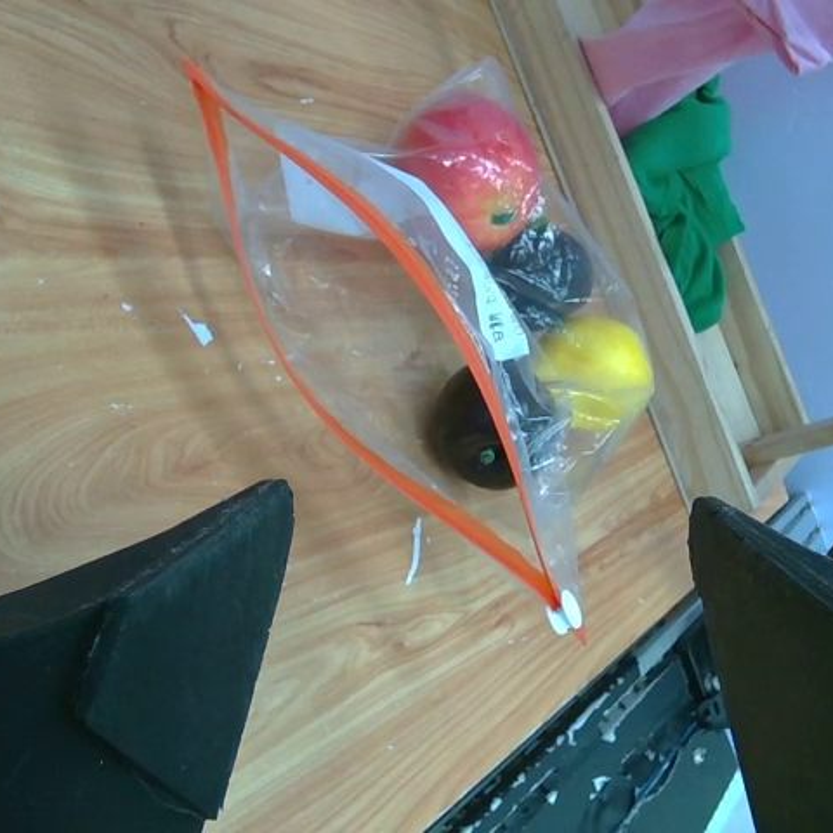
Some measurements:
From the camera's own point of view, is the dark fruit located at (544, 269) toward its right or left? right
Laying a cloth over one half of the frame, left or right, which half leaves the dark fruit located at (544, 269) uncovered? left
